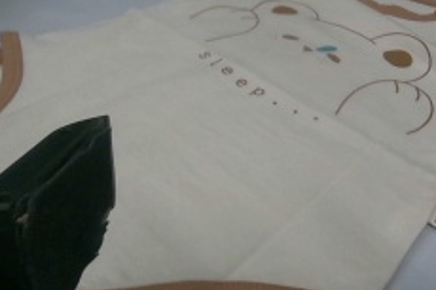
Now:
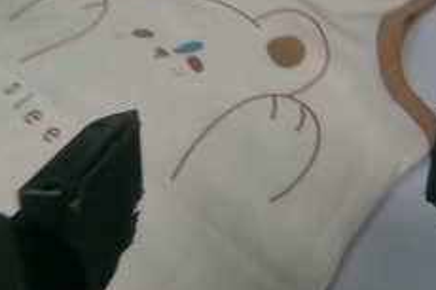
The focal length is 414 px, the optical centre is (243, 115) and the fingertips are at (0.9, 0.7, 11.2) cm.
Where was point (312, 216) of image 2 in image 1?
out of view
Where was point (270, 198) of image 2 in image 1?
[406, 131]
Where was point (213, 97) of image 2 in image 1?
[351, 77]
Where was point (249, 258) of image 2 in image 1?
[401, 159]
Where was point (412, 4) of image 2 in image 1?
out of view
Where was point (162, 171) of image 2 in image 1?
[328, 110]
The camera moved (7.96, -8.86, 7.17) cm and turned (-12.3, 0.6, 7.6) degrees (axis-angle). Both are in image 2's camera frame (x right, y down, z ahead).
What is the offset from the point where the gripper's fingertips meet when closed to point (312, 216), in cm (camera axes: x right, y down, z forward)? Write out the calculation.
Match in image 1: out of view, so can't triangulate
Depth ≈ 16.2 cm
Right of the camera = (x - centre x) * depth / focal length = (312 - 243) * 16.2 / 414 = 2.7 cm
Down from the camera = (y - centre y) * depth / focal length = (216 - 115) * 16.2 / 414 = 4.0 cm
Offset = (right, down, depth) - fingertips = (2.7, 4.0, 16.2) - (0.9, 0.7, 11.2) = (1.8, 3.3, 5.0) cm
Is that point where the fingertips would close? no
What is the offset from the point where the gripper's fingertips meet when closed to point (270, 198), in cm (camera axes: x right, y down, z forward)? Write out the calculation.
Match in image 1: (406, 131)
Lens distortion: small
With the camera's turn undone = (406, 131) rotated by (12.3, -0.6, -7.6) degrees = (399, 20)
Parallax in y = 20 - 198 = -178 px
Pixels from centre = 20 - 115 = -95 px
Depth = (focal length * move down - pixels from centre * move ahead) / parallax = (414 * (-8.86) - (-95) * 7.17) / (-178) = (-3668.04 - (-681.15)) / (-178) = -2986.89 / (-178) = 16.8 cm
Right of the camera = (x - centre x) * depth / focal length = (270 - 243) * 16.8 / 414 = 1.1 cm
Down from the camera = (y - centre y) * depth / focal length = (198 - 115) * 16.8 / 414 = 3.4 cm
Offset = (right, down, depth) - fingertips = (1.1, 3.4, 16.8) - (0.9, 0.7, 11.2) = (0.2, 2.7, 5.6) cm
Is that point where the fingertips would close? no
